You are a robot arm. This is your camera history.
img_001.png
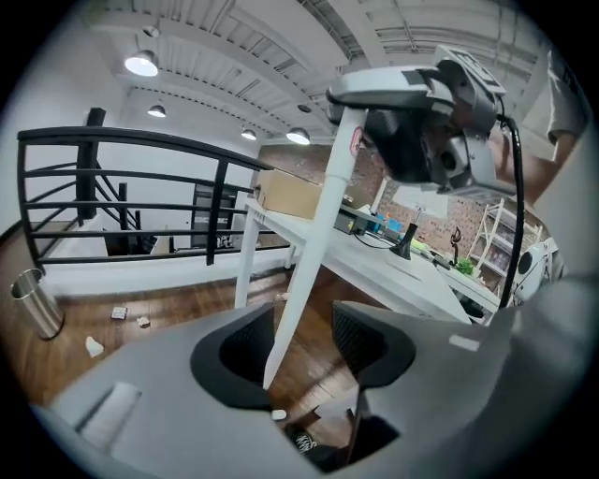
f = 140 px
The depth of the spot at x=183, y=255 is 86 centimeters.
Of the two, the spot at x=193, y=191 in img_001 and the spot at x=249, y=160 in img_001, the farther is the spot at x=193, y=191 in img_001.
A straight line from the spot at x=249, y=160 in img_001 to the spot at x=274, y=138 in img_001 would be 552 centimeters long.
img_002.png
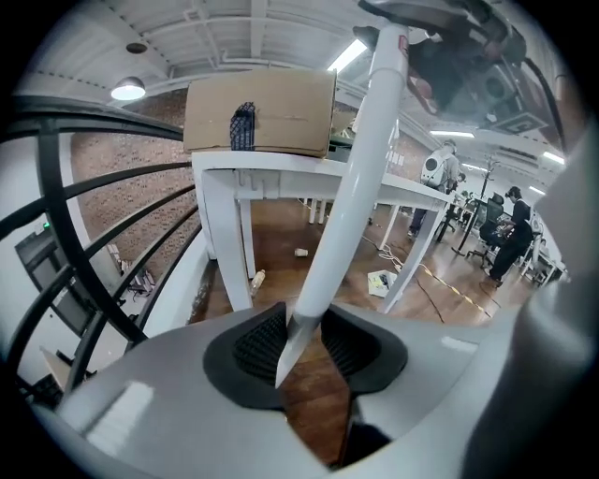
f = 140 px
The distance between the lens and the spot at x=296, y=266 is 112 centimeters.
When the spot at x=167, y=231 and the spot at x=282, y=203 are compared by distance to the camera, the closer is the spot at x=167, y=231.
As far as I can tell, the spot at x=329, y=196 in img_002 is 27 centimeters from the camera.
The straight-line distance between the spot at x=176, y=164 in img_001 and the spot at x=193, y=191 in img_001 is 114 centimeters.
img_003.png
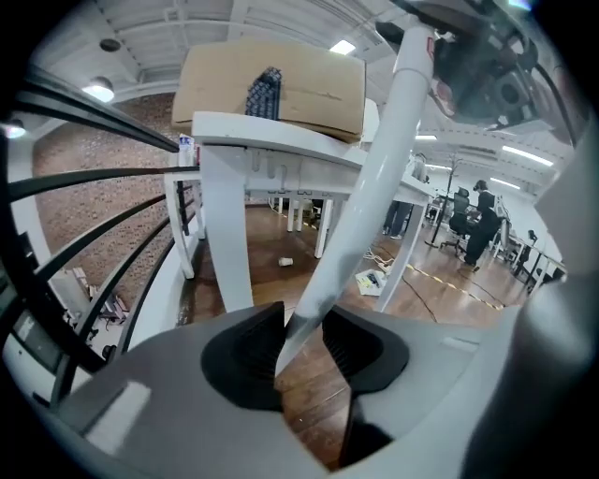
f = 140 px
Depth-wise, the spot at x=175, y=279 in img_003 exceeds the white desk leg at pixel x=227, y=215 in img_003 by 54 centimeters.
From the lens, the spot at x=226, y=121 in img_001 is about 407 centimeters away.
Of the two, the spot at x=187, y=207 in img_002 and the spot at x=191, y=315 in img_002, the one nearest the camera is the spot at x=191, y=315 in img_002.
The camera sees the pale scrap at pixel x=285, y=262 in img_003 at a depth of 116 centimeters.
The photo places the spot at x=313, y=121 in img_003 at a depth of 14 centimeters.
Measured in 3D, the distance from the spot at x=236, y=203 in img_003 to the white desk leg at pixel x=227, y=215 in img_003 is 2 centimeters.
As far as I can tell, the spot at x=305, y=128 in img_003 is 14 centimeters from the camera.
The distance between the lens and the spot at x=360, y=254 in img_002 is 138 centimeters.
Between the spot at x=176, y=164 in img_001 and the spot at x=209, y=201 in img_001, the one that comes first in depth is the spot at x=176, y=164 in img_001.
